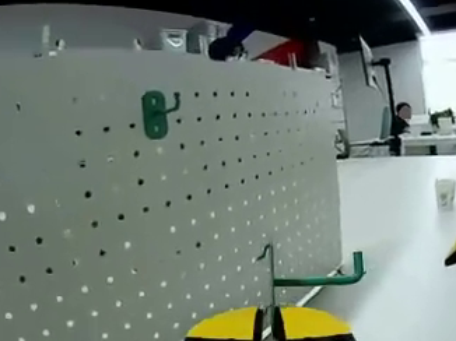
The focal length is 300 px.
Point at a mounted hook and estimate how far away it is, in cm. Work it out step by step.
Location: (155, 115)
Edge pixels: (160, 92), (160, 139)
Apparent size = 139 - 92 = 47 px
Actual size ≈ 4.4 cm
Depth = focal length × actual size / apparent size = 300 × 4.4 / 47 = 28.1 cm
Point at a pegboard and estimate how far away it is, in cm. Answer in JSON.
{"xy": [77, 246], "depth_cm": 20.3}
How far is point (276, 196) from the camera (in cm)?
39.9
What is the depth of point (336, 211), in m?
0.537
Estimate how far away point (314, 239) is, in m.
0.476
